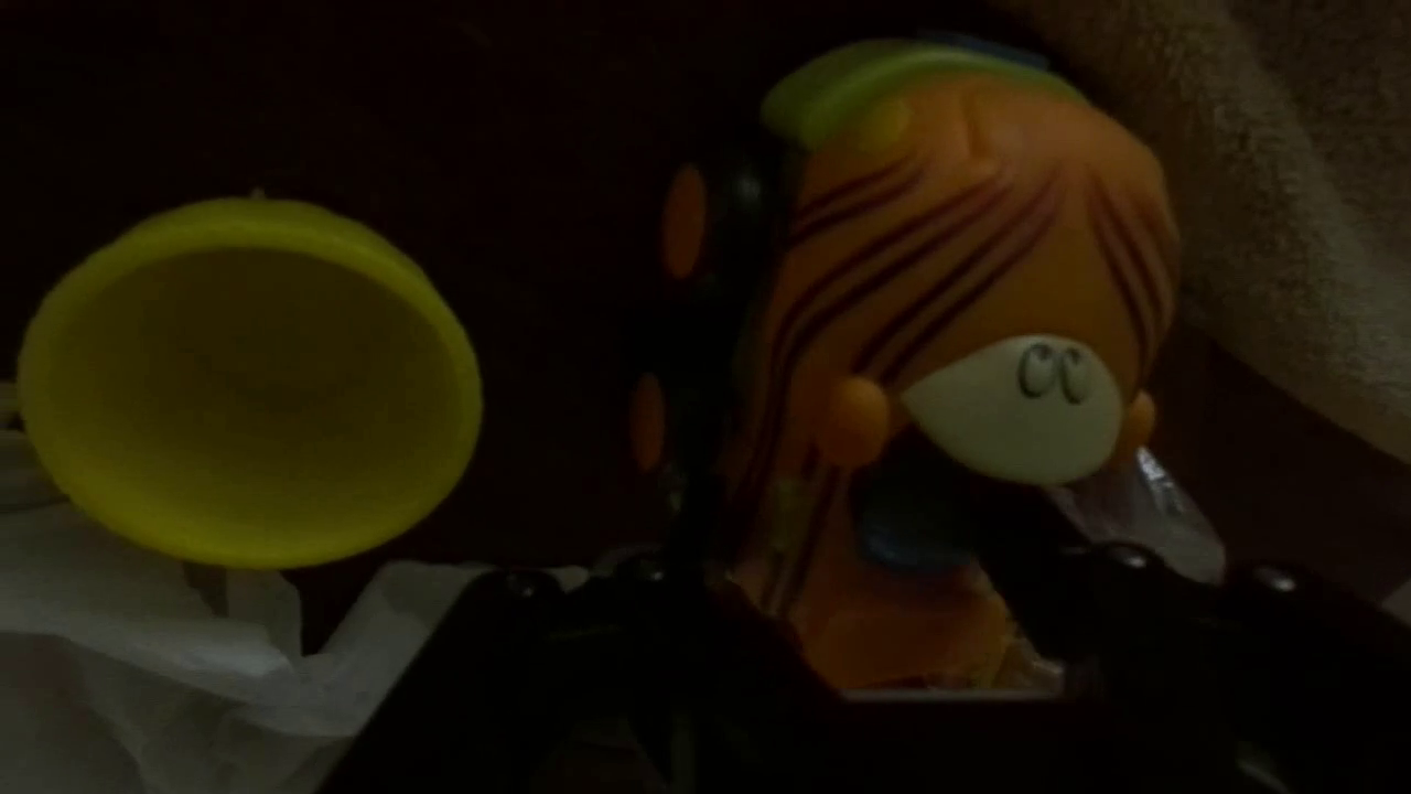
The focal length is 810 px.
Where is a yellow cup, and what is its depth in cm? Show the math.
Pixel: (251, 373)
Edge pixels: (249, 199), (249, 566)
Size in the image = 566 − 199 = 367 px
Physical size ≈ 5.9 cm
Depth = focal length × physical size / size in the image = 810 × 5.9 / 367 = 13.0 cm
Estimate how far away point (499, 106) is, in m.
0.139
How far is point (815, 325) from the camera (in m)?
0.133
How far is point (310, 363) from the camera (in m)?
0.141
